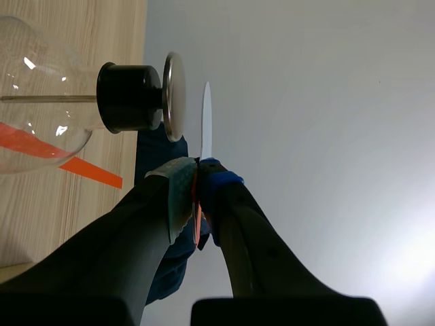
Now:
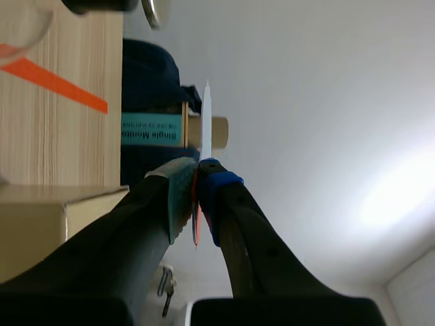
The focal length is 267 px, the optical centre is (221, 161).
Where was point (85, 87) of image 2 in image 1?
[105, 166]
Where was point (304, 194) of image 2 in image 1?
[316, 261]
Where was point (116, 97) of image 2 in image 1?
[131, 172]
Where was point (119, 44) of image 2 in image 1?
hidden
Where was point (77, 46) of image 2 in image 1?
[101, 132]
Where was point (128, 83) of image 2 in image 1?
[142, 158]
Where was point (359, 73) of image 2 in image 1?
[356, 140]
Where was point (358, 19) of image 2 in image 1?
[349, 94]
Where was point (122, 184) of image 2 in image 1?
hidden
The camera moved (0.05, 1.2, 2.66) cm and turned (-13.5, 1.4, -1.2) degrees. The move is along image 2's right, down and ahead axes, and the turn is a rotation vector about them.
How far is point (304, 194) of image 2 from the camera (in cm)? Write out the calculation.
In image 1: (316, 261)
Lens distortion: small
Without the rotation = (316, 261) rotated by (13.5, -1.4, 1.2) degrees = (302, 195)
Disparity in x = 302 - 304 = -2 px, too small to triangulate
Estimated depth ≈ 137.6 cm
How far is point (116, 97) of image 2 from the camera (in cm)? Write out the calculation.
In image 1: (131, 172)
Lens distortion: small
Without the rotation = (131, 172) rotated by (13.5, -1.4, 1.2) degrees = (122, 106)
Disparity in y = 106 - 97 = 9 px, too small to triangulate
Estimated depth ≈ 45.5 cm
